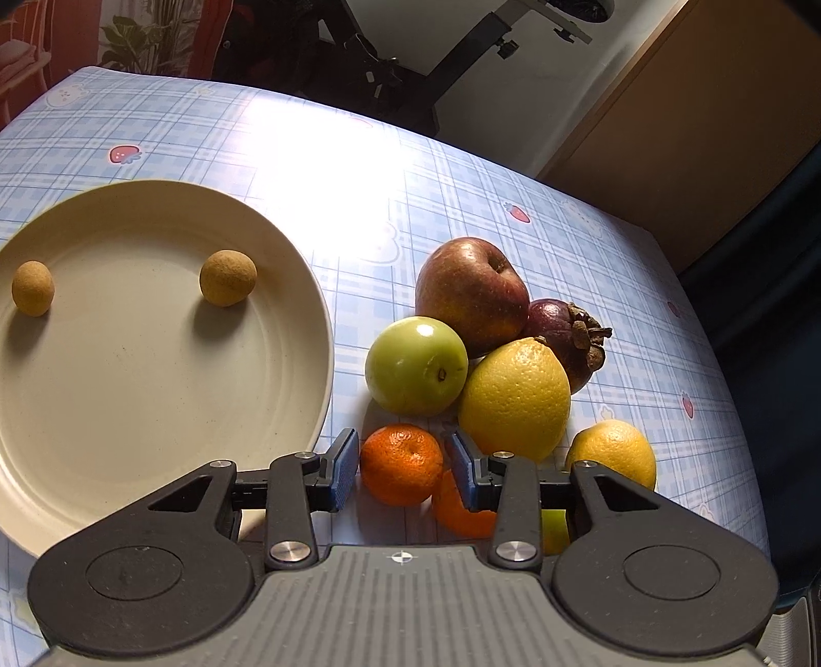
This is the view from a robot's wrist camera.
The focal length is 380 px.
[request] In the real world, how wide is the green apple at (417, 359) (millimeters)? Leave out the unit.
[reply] 46
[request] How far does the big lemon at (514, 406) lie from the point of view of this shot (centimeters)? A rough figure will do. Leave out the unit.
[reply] 16
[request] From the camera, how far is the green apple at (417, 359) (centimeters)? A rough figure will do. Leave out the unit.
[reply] 16
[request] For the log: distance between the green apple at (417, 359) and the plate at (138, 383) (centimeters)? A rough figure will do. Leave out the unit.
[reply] 13
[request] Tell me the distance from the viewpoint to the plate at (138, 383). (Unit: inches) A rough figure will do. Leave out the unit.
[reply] 6
